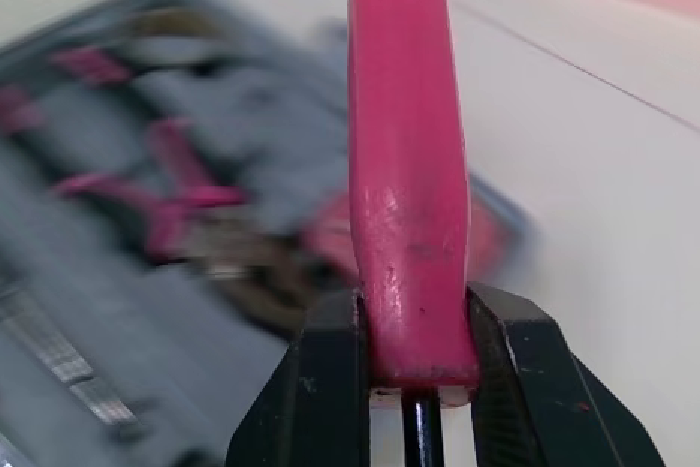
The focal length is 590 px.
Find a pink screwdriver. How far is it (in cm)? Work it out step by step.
Location: (401, 168)
Edge pixels: (362, 294), (464, 288)
Apparent size = √((464 - 362)² + (294 - 288)²) = 102 px
Actual size ≈ 1.6 cm
Depth = focal length · actual size / apparent size = 590 · 1.6 / 102 = 9.3 cm
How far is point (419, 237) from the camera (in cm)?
8.9
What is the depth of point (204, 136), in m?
0.220
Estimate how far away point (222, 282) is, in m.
0.186
